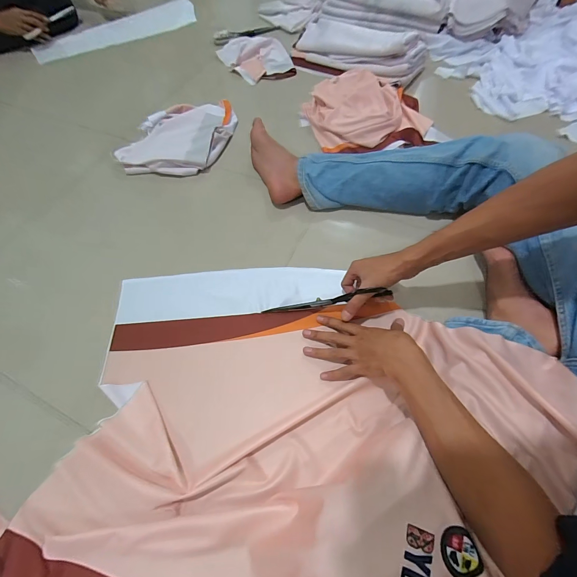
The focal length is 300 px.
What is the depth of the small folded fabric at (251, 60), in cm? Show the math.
Edges: (219, 60), (292, 60)
Physical size ≈ 23.9 cm
Size in pixels = 292 − 219 = 73 px
Distance = focal length × physical size / size in pixels = 300 × 23.9 / 73 = 98.2 cm
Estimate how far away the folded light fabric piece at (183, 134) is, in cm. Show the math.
Edges: (114, 151), (230, 139)
Physical size ≈ 30.8 cm
Size in pixels = √((230 − 114)² + (151 − 139)²) = 117 px
Distance = focal length × physical size / size in pixels = 300 × 30.8 / 117 = 79.0 cm
